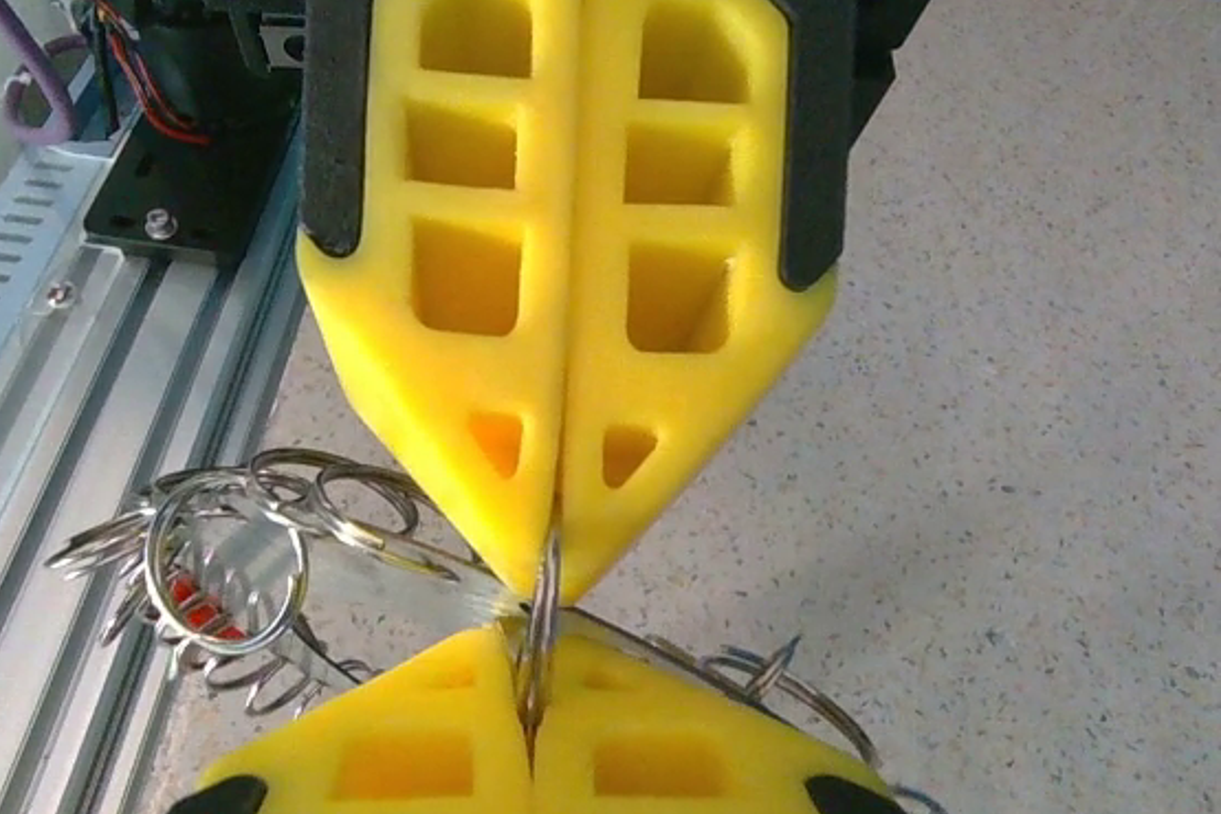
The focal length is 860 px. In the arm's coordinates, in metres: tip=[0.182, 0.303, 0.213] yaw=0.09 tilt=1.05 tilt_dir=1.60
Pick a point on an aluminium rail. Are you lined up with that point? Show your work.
Aluminium rail: at (12, 443)
Going straight down, the gripper lands at: (533, 682)
Offset right in the image ≈ -0.175 m
Offset up in the image ≈ 0.132 m
Image right, in the arm's axes = (cos(yaw), sin(yaw)) = (cos(0.09), sin(0.09)) = (0.996, 0.090)
Image up, in the arm's axes = (-sin(yaw), cos(yaw)) = (-0.090, 0.996)
Move = offset right × image right + offset up × image up = -0.175 × (0.996, 0.090) + 0.132 × (-0.090, 0.996) = (-0.186, 0.116) m
New position = tip + move = (0.182, 0.303) + (-0.186, 0.116) = (-0.004, 0.419) m
Distance to move = √((-0.186)² + 0.116²) = 0.219 m
Lined up (within 0.02 m)? 0.219 ≥ 0.02, so no
